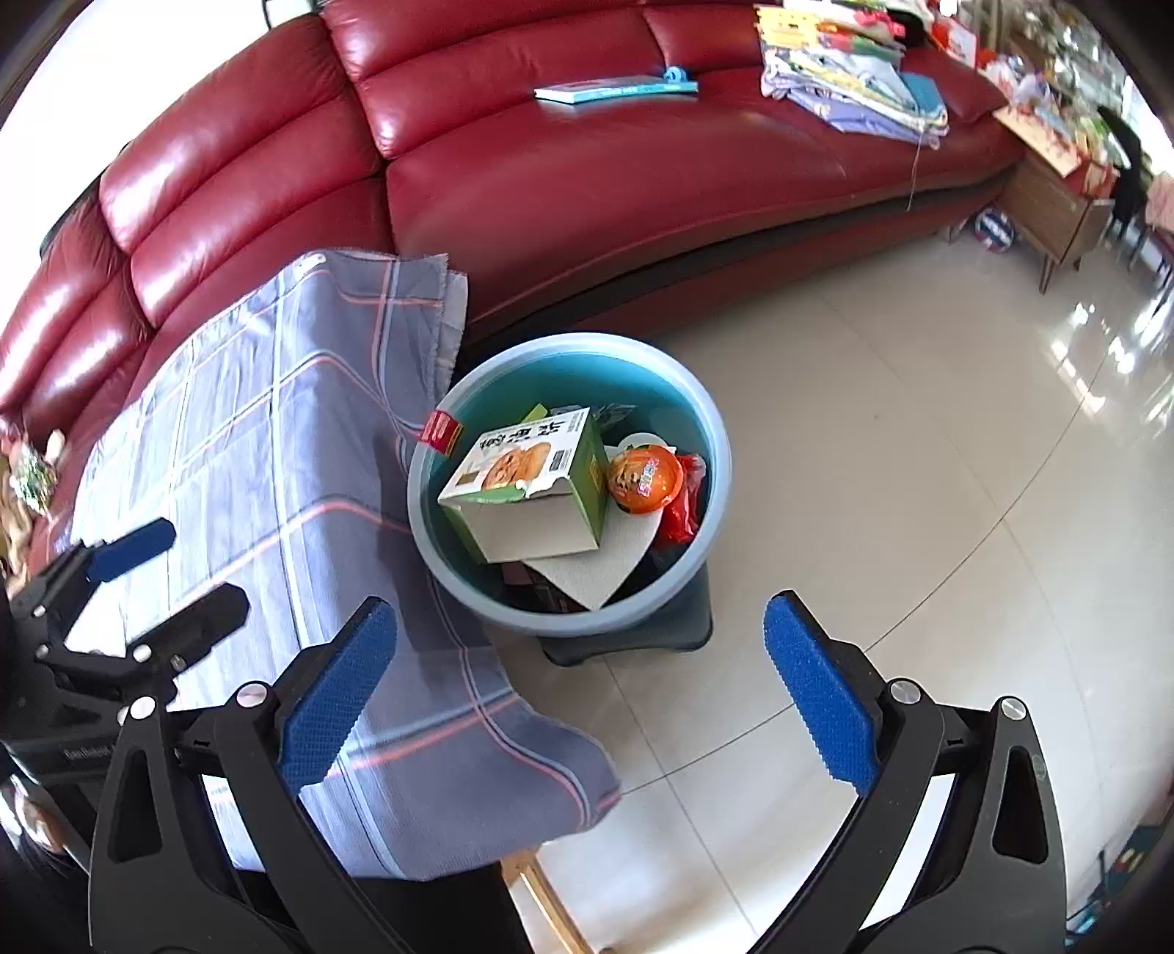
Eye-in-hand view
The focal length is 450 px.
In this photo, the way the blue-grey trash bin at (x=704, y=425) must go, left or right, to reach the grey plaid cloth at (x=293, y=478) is left.
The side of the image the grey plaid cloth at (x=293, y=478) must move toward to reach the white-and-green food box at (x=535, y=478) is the right.
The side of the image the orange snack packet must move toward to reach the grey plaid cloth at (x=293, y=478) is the left.
